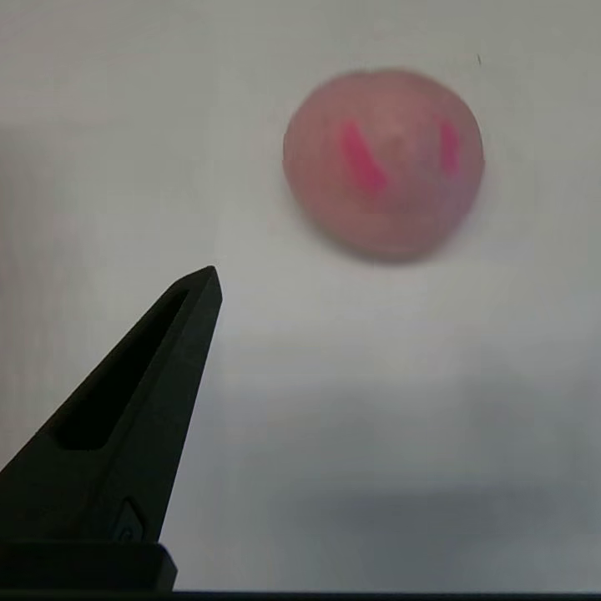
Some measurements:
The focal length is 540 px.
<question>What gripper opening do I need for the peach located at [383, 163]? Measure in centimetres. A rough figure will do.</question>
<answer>7 centimetres</answer>
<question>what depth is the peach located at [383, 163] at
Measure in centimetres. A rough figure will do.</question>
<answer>16 centimetres</answer>
